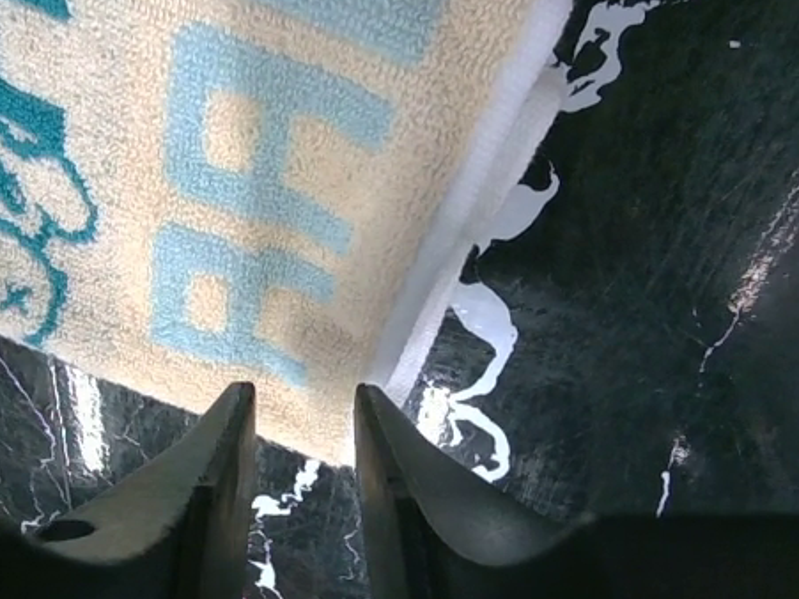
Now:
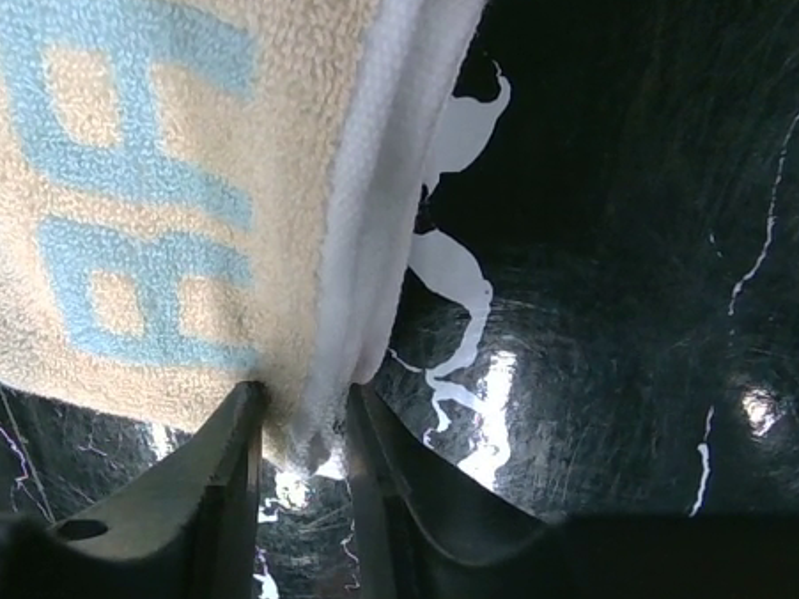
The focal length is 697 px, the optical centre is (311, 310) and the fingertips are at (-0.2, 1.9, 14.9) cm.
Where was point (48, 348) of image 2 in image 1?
[127, 340]
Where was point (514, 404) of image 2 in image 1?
[519, 428]
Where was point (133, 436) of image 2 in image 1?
[168, 430]
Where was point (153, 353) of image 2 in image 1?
[226, 350]
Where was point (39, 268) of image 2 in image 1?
[146, 266]
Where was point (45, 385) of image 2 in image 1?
[116, 373]
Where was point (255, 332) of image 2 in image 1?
[316, 342]
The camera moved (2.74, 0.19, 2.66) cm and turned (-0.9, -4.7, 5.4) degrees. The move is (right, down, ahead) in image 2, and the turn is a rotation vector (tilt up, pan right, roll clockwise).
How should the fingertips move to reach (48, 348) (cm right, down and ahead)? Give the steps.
Match in image 1: (127, 340)
Lens distortion: small
Corrected for the turn = (127, 340) rotated by (0.9, 4.7, -5.4) degrees = (190, 343)
Parallax in x = 190 - 48 = 142 px
Pixels from centre = 190 - 311 = -121 px
Depth = (focal length * move right - pixels from centre * move ahead) / parallax = (697 * 2.74 - (-121) * 2.66) / 142 = (1909.78 - (-321.86)) / 142 = 2231.64 / 142 = 15.7 cm
Right of the camera = (x - centre x) * depth / focal length = (48 - 311) * 15.7 / 697 = -5.9 cm
Down from the camera = (y - centre y) * depth / focal length = (348 - 310) * 15.7 / 697 = 0.9 cm
Offset = (right, down, depth) - fingertips = (-5.9, 0.9, 15.7) - (-0.2, 1.9, 14.9) = (-5.7, -1.0, 0.8) cm
Between the fingers? no
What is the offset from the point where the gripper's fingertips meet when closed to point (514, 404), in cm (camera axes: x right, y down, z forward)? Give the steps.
Match in image 1: (519, 428)
Lens distortion: small
Corrected for the turn = (519, 428) rotated by (0.9, 4.7, -5.4) degrees = (592, 397)
Parallax in x = 592 - 514 = 78 px
Pixels from centre = 592 - 311 = 281 px
Depth = (focal length * move right - pixels from centre * move ahead) / parallax = (697 * 2.74 - 281 * 2.66) / 78 = (1909.78 - 747.46) / 78 = 1162.32 / 78 = 14.9 cm
Right of the camera = (x - centre x) * depth / focal length = (514 - 311) * 14.9 / 697 = 4.3 cm
Down from the camera = (y - centre y) * depth / focal length = (404 - 310) * 14.9 / 697 = 2.0 cm
Offset = (right, down, depth) - fingertips = (4.3, 2.0, 14.9) - (-0.2, 1.9, 14.9) = (4.5, 0.1, 0.0) cm
Between the fingers? maybe
